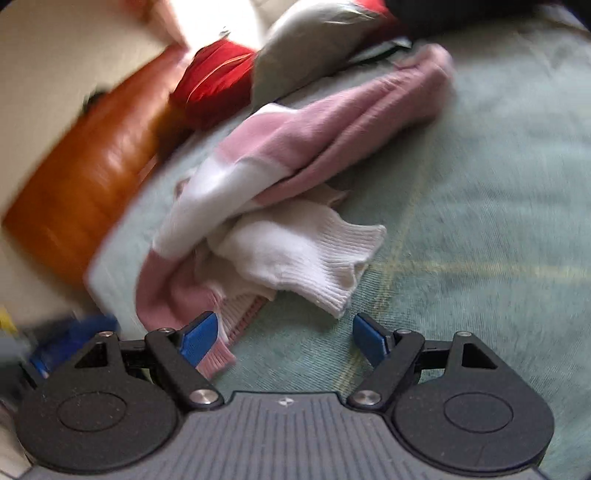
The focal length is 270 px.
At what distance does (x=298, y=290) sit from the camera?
0.181 m

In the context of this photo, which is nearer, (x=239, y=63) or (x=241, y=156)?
(x=241, y=156)

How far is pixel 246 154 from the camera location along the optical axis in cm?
21.0

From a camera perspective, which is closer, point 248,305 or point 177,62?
point 248,305

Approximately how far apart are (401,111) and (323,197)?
9.8 centimetres

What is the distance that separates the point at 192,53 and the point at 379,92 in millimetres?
1797

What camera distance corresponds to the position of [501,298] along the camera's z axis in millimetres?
104

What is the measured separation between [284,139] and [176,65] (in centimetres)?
167.4

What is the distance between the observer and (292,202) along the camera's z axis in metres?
0.228

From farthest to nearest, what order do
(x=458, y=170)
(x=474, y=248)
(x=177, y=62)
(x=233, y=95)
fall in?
(x=177, y=62)
(x=233, y=95)
(x=458, y=170)
(x=474, y=248)

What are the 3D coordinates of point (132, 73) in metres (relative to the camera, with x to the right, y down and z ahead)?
(-0.882, -1.036, 1.145)

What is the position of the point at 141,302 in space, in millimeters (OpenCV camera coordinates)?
(-132, 45, 225)

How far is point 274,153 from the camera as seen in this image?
204 millimetres

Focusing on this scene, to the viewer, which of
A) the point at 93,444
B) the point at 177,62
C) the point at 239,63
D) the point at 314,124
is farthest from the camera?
the point at 177,62

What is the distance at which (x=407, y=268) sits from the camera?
0.490 feet

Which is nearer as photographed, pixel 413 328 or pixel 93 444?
pixel 93 444

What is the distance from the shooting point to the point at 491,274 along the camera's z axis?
0.113 meters

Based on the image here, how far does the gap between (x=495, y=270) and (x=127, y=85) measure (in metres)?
1.700

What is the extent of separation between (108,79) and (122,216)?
86.0cm

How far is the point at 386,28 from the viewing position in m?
0.441

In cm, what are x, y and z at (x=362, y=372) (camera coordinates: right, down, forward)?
(4.0, 6.2, 13.0)

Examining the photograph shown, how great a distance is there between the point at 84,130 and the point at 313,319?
4.794ft

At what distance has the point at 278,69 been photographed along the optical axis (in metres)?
0.604
